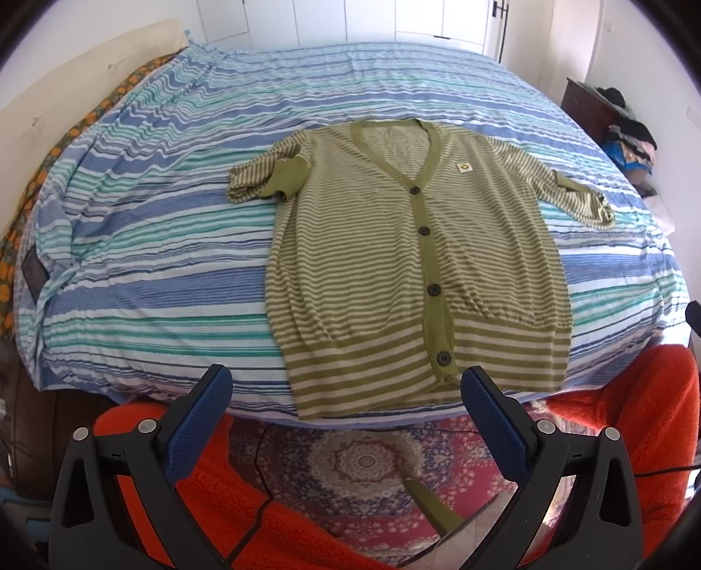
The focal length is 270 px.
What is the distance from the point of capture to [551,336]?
0.262 meters

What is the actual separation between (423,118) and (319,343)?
1.875 ft

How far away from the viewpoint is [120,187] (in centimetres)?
46.3

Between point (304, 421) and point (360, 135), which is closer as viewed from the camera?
point (304, 421)

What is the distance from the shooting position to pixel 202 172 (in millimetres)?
487

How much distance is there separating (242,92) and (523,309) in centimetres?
102.4

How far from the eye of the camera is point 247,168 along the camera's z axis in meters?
0.435

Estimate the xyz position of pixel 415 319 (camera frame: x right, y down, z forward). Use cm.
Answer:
(7.2, 3.8, 29.6)

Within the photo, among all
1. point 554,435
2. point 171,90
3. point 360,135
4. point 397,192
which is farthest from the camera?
point 171,90

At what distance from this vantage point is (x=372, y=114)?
0.573 metres

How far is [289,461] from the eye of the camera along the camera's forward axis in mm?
620

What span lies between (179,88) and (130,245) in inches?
29.87

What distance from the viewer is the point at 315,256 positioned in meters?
0.340

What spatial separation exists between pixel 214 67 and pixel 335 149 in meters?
0.982

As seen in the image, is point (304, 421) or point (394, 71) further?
point (394, 71)

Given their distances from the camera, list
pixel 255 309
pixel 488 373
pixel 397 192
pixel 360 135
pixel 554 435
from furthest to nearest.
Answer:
1. pixel 360 135
2. pixel 397 192
3. pixel 255 309
4. pixel 488 373
5. pixel 554 435

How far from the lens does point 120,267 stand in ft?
1.187

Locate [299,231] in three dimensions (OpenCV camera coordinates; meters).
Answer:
(-0.068, -0.072, 0.361)

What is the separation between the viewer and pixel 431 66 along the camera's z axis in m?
0.848

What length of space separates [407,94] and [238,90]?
0.606 meters

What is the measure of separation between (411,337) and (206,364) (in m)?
0.237

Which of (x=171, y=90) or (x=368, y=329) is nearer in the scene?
(x=368, y=329)

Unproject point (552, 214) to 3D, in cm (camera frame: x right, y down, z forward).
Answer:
(36.4, -12.7, 38.6)
